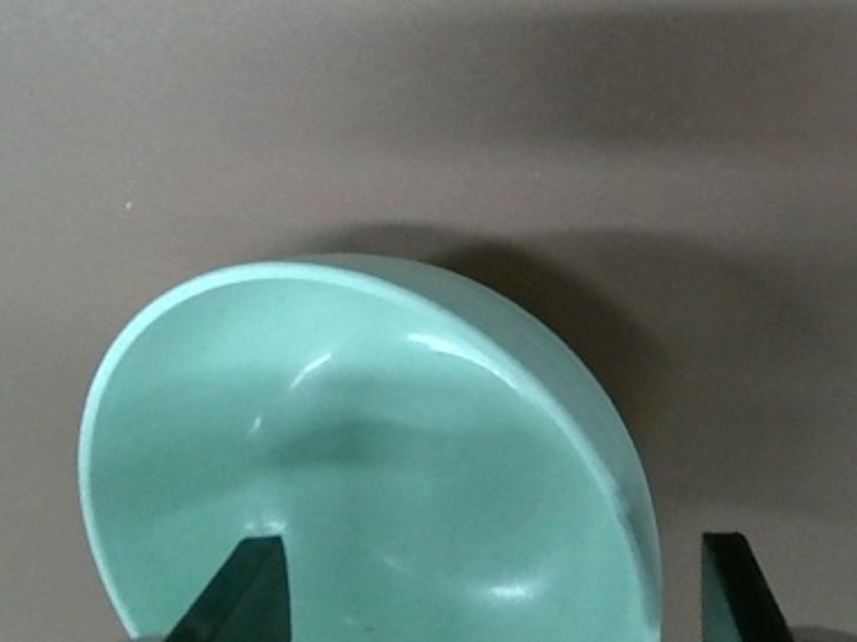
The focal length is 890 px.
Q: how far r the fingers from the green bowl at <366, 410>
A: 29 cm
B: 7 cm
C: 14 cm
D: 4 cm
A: B
